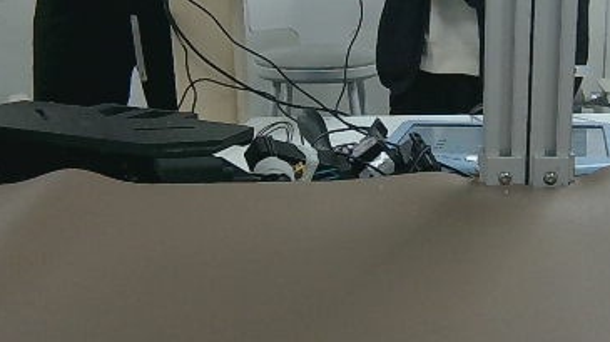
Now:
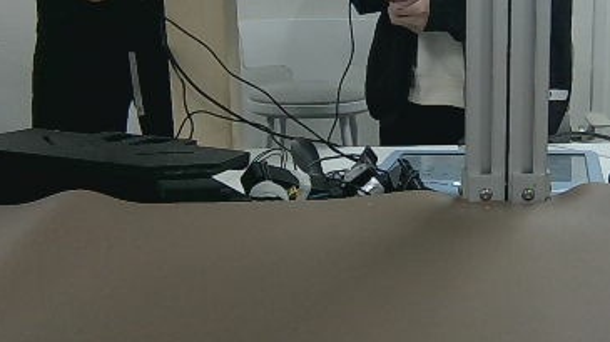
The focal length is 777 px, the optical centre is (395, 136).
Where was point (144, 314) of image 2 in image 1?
[138, 314]
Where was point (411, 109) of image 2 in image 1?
[423, 77]
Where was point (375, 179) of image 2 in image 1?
[385, 153]
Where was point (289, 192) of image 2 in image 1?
[296, 168]
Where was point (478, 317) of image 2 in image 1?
[502, 322]
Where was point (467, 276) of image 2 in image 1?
[488, 272]
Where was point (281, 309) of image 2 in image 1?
[287, 310]
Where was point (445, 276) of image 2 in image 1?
[464, 272]
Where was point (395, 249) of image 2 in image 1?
[409, 239]
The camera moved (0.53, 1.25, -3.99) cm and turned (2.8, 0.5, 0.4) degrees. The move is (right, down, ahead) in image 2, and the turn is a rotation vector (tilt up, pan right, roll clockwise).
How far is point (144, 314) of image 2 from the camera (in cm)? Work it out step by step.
In image 1: (138, 314)
Lens distortion: small
With the camera's turn undone = (138, 314) rotated by (-2.8, -0.5, -0.4) degrees = (129, 357)
Parallax in y = 357 − 314 = 43 px
Pixels from centre = 357 − 136 = 221 px
Depth = (focal length × move down − pixels from centre × move ahead) ÷ parallax = (777 × 1.25 − 221 × (-3.99)) ÷ 43 = (971.25 − (-881.79)) ÷ 43 = 1853.04 ÷ 43 = 43.1 cm
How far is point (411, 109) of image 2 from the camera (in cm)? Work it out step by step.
In image 1: (423, 77)
Lens distortion: small
With the camera's turn undone = (423, 77) rotated by (-2.8, -0.5, -0.4) degrees = (416, 115)
Parallax in y = 115 − 109 = 6 px, too small to triangulate
Depth ≈ 152.9 cm
